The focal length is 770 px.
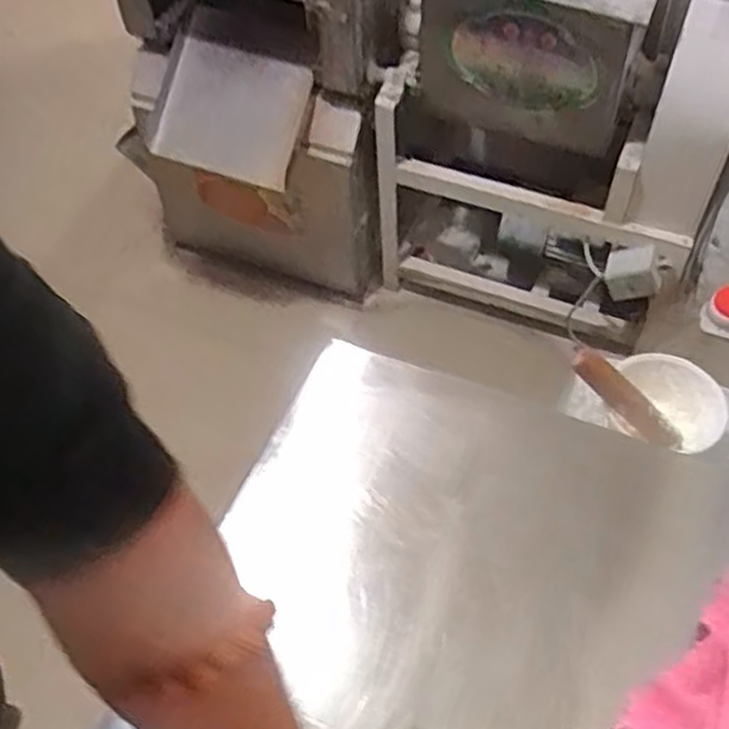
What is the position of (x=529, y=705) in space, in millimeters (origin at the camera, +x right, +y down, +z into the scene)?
(136, 283, 596)

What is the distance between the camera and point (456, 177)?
1699mm

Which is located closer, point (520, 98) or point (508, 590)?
point (508, 590)

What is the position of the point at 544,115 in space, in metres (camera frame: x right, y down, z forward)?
(0.350, -0.470, 1.518)

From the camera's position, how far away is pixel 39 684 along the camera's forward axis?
4.340ft

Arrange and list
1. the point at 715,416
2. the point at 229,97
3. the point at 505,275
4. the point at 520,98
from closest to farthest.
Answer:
1. the point at 715,416
2. the point at 520,98
3. the point at 229,97
4. the point at 505,275

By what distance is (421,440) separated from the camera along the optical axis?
0.758 metres

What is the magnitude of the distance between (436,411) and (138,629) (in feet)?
1.506

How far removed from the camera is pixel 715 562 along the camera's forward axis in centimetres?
65.4

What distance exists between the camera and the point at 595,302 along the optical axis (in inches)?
71.03

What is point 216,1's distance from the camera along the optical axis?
1630 mm

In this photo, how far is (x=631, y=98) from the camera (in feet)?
4.974

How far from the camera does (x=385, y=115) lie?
1630 mm

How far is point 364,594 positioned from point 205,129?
125.2cm

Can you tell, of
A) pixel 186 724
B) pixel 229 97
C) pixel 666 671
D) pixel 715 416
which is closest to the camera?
pixel 186 724

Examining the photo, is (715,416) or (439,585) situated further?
(715,416)

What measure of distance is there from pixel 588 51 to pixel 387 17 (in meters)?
0.382

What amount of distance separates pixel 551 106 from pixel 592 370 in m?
0.676

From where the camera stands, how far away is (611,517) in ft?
2.280

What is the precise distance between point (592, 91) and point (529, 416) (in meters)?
0.852

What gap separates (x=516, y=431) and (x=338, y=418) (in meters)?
0.181

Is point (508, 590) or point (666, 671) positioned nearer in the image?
point (666, 671)

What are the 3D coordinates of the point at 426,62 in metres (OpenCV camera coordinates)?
(0.126, -0.564, 1.549)
